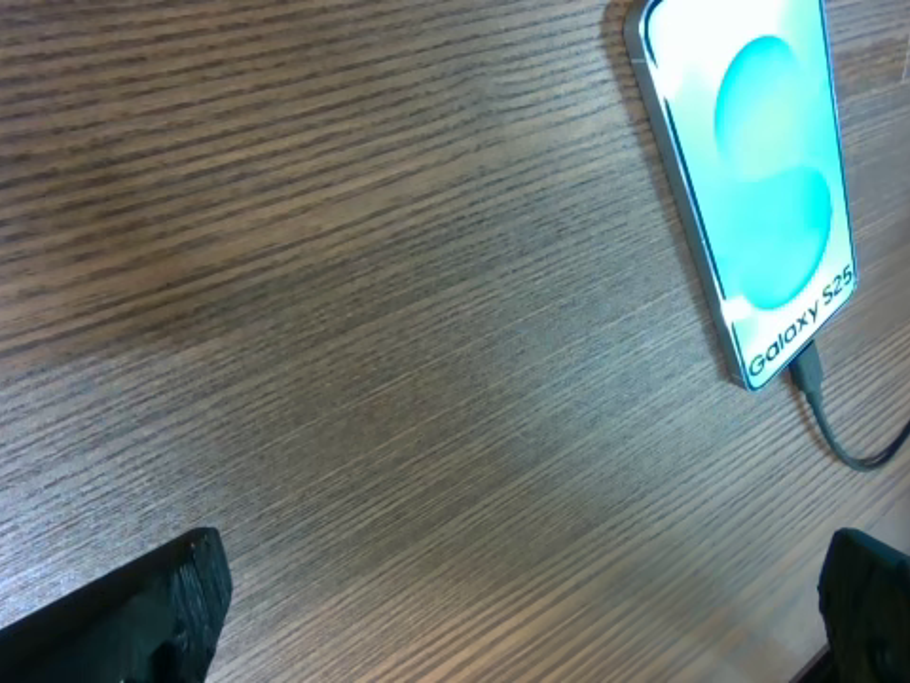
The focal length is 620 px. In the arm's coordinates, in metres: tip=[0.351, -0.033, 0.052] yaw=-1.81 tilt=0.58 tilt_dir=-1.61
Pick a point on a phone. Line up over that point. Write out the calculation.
Phone: pixel (730, 55)
Spot straight below the gripper: (375, 399)
Offset right in the picture ≈ 0.105 m
Offset up in the picture ≈ 0.082 m
Picture right, in the arm's axes = (cos(yaw), sin(yaw)) = (cos(-1.81), sin(-1.81)) = (-0.237, -0.972)
Picture up, in the arm's axes = (-sin(yaw), cos(yaw)) = (0.972, -0.237)
Move = offset right · picture right + offset up · picture up = 0.105 · (-0.237, -0.972) + 0.082 · (0.972, -0.237) = (0.055, -0.121) m
New position = tip + move = (0.351, -0.033) + (0.055, -0.121) = (0.406, -0.154) m
Distance to move = √(0.055² + (-0.121)²) = 0.133 m
Lined up to begin with (within 0.02 m)? 0.133 ≥ 0.02, so no
